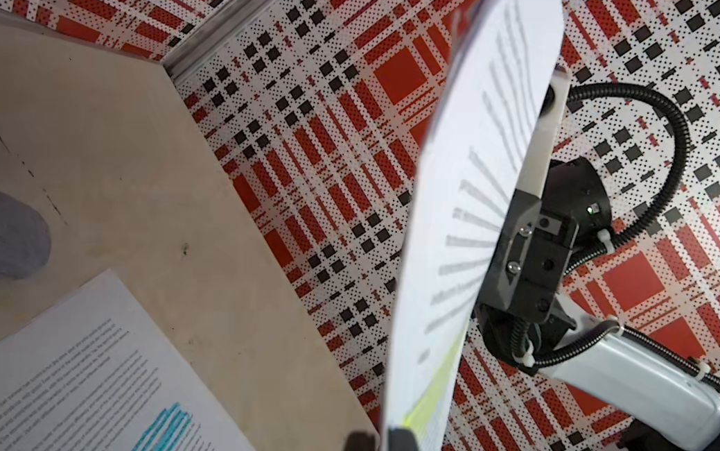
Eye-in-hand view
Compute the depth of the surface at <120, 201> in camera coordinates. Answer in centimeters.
56 centimeters.
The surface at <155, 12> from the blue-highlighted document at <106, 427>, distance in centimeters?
59 centimeters.
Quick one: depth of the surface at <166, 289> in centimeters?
55 centimeters.
